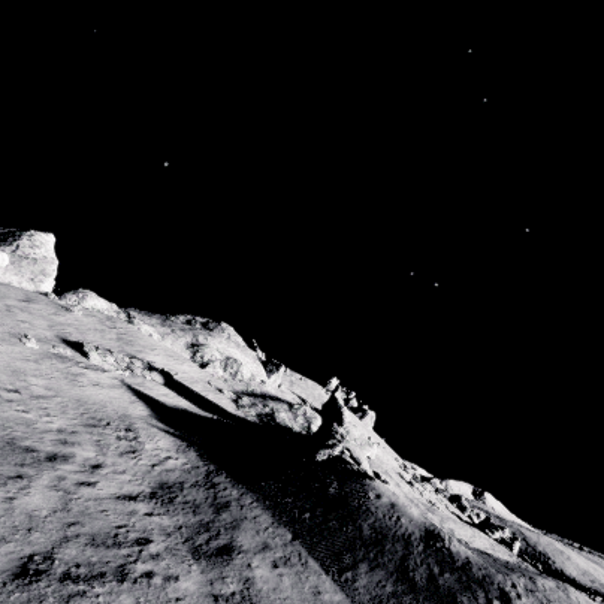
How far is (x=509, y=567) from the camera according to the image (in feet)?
60.0

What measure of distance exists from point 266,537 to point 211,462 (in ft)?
20.3

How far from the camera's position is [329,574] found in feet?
44.7

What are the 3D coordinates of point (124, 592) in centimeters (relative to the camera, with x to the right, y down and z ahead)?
(-346, 567, 879)

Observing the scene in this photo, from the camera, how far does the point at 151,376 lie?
2913 centimetres

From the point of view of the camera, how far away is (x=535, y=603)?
15390mm

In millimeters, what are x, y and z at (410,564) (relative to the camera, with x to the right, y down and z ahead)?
(3281, 8261, 15252)

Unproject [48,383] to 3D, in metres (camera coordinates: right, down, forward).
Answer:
(-11.21, 3.64, 19.79)

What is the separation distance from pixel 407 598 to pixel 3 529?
1058 cm

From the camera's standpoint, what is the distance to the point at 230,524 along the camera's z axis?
566 inches

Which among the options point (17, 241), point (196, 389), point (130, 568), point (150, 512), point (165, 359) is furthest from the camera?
point (17, 241)

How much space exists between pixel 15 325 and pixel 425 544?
74.7 ft

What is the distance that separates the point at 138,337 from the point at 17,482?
27.0 meters

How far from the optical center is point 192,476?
17.5 meters

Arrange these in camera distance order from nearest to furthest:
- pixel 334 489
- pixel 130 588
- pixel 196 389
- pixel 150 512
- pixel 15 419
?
pixel 130 588
pixel 150 512
pixel 15 419
pixel 334 489
pixel 196 389

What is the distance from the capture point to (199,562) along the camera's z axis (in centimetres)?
1151

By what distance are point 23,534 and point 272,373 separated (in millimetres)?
39594

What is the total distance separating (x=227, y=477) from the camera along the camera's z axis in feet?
61.0

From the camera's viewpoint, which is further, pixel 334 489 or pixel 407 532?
pixel 334 489

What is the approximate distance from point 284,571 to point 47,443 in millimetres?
8434

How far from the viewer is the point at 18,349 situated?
21.8m

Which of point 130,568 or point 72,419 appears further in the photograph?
point 72,419

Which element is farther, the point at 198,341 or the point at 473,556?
the point at 198,341
